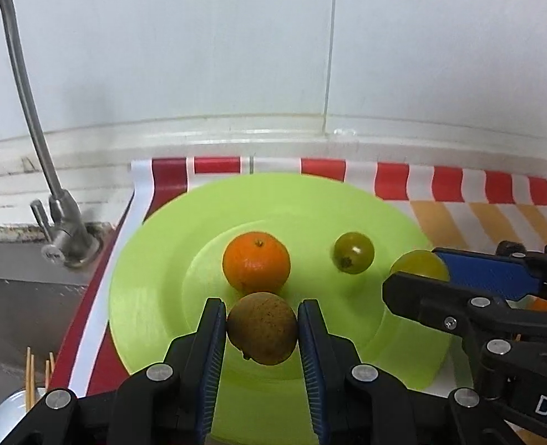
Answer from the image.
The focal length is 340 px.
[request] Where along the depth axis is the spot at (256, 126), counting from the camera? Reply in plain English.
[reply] It's about 29.8 centimetres away.
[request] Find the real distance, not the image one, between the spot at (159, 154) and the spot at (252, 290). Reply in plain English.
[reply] Around 16.5 centimetres.
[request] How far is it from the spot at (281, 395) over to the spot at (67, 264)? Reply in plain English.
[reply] About 20.6 centimetres apart.
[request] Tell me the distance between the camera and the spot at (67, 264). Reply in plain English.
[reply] I'd estimate 24.9 centimetres.
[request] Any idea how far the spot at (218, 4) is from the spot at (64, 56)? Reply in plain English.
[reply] About 14.7 centimetres, straight-line.
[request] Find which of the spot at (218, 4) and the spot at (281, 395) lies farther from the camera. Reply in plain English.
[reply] That's the spot at (218, 4).
